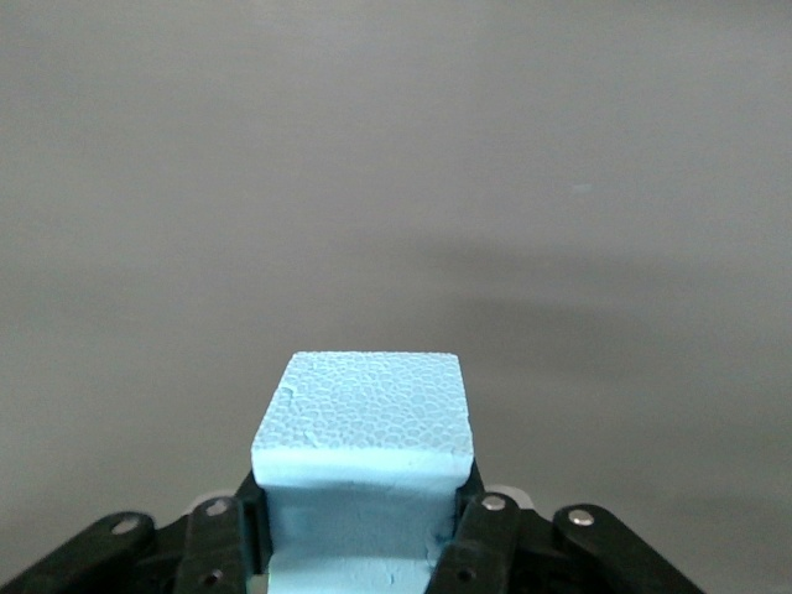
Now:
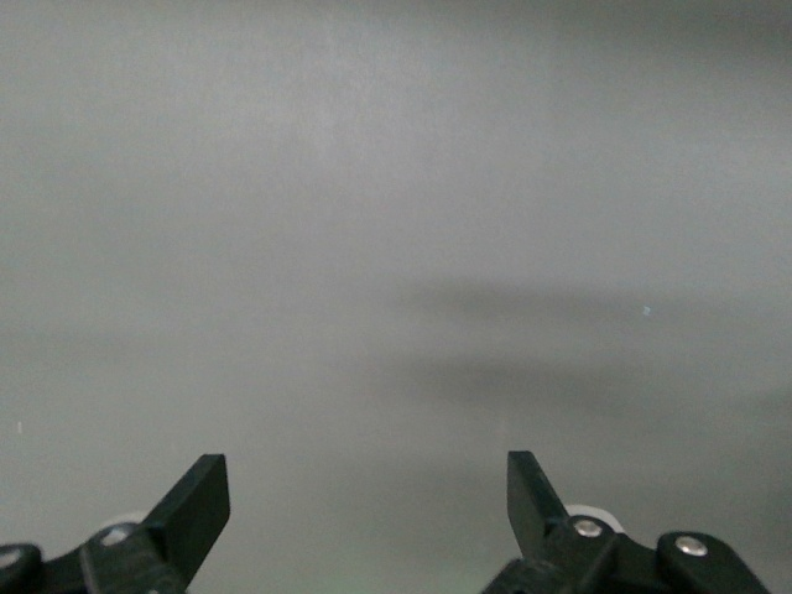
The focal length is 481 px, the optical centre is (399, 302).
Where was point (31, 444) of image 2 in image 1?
out of view
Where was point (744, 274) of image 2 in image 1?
[666, 153]
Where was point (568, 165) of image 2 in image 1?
[503, 32]
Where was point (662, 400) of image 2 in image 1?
[584, 276]
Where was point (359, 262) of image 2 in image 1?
[296, 129]
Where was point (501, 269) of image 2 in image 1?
[435, 139]
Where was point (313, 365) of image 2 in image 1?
[254, 234]
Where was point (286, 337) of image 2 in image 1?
[226, 204]
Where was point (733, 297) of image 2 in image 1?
[655, 176]
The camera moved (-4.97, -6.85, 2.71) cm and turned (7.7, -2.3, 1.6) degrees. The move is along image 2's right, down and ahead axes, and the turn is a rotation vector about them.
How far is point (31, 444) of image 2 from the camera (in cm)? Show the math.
Same point in image 1: out of view, so can't triangulate
Depth by eye ≈ 57.1 cm
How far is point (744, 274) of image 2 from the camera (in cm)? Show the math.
Same point in image 1: (666, 153)
Lens distortion: small
Corrected for the turn = (666, 153) rotated by (-7.7, 2.3, -1.6) degrees = (679, 211)
Parallax in x = 679 - 744 = -65 px
Pixels from centre = 679 - 399 = 280 px
Depth = (focal length × move right - pixels from centre × move ahead) / parallax = (481 × (-4.97) - 280 × 2.71) / (-65) = (-2390.57 - 758.8) / (-65) = -3149.37 / (-65) = 48.5 cm
